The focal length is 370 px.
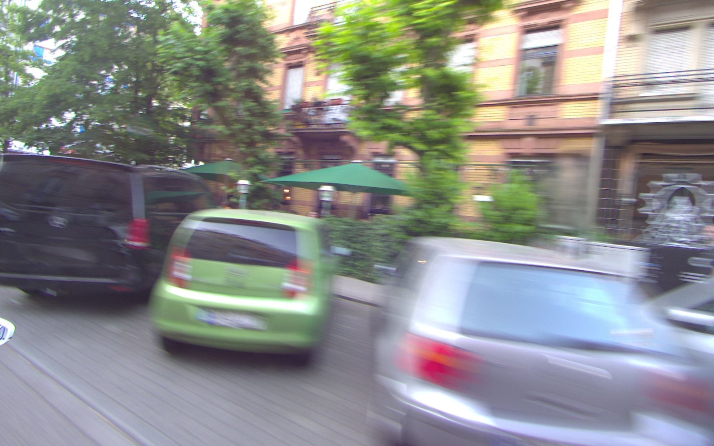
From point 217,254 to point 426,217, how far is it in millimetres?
5020

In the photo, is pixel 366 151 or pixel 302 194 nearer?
pixel 366 151

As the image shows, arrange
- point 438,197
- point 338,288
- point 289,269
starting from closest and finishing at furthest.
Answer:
1. point 289,269
2. point 338,288
3. point 438,197

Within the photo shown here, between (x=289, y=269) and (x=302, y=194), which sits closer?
(x=289, y=269)

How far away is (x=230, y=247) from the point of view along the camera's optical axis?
140 inches

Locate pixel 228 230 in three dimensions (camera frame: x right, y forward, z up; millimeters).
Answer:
(-1269, 3571, 25)

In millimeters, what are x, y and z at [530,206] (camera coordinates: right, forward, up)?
(3142, 6714, 461)

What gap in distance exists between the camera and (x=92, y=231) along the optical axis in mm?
4416

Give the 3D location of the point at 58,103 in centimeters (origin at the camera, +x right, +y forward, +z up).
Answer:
(-942, 1151, 393)

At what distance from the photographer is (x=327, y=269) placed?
4115 millimetres

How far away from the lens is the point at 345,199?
14001 mm

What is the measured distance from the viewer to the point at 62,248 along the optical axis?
14.2 feet

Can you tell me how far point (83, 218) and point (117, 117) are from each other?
374 inches

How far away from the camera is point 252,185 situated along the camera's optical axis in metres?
12.1

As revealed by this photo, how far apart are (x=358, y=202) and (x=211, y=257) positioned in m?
10.5

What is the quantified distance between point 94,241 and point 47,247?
50 centimetres

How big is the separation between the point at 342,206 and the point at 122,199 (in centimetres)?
988

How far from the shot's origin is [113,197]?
4.47 metres

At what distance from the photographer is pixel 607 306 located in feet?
7.66

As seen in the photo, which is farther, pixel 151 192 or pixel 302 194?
pixel 302 194

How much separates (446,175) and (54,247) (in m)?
6.65

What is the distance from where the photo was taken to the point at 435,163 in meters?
7.79

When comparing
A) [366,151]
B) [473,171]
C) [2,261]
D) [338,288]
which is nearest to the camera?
[2,261]
